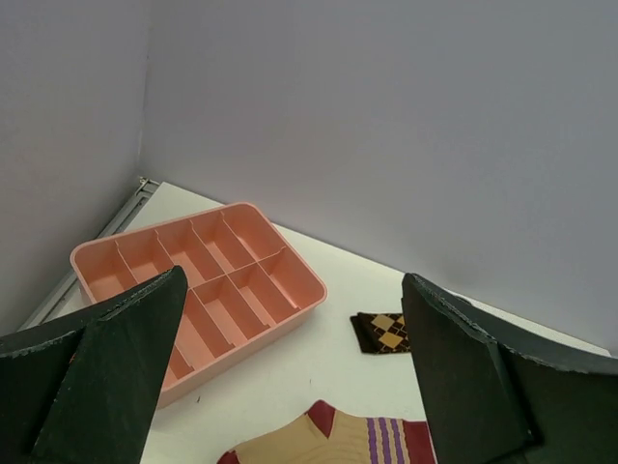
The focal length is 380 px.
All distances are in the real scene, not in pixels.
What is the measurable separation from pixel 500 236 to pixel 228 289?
20.83 inches

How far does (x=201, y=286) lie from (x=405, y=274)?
1.531 ft

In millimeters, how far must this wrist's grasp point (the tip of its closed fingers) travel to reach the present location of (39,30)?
396

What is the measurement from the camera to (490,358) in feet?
0.252

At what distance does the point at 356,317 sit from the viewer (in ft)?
2.241

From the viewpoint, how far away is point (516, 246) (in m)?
0.747

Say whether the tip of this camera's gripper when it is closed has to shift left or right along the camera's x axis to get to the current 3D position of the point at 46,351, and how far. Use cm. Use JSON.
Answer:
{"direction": "left", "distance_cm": 4.4}

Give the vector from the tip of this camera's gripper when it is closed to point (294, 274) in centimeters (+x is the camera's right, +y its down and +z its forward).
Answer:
(-1.7, 4.9, 48.7)

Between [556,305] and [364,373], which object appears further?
[556,305]

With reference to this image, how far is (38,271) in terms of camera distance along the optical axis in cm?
50.6

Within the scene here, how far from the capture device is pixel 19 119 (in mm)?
379

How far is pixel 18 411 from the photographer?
0.214ft

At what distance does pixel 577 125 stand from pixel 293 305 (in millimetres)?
523

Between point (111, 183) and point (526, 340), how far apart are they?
695mm

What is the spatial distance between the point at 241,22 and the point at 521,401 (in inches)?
24.21

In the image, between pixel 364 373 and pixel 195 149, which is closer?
pixel 364 373

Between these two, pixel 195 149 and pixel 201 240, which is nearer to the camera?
pixel 201 240

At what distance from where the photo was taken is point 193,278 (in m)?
0.611

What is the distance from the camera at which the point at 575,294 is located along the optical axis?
2.646 ft

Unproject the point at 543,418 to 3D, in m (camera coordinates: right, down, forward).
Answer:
(0.038, 0.029, 0.060)

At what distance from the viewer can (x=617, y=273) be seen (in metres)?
0.751

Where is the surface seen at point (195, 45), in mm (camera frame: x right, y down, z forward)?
(-176, -296, 590)

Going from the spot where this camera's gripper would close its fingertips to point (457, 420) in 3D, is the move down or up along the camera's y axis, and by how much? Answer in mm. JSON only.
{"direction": "down", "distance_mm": 29}

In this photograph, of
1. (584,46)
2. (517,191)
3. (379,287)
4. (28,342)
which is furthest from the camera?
(379,287)

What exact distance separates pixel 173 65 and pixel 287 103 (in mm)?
196

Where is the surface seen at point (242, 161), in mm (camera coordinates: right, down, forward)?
(-123, -138, 717)

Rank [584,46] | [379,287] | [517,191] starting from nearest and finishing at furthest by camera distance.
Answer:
[584,46], [517,191], [379,287]
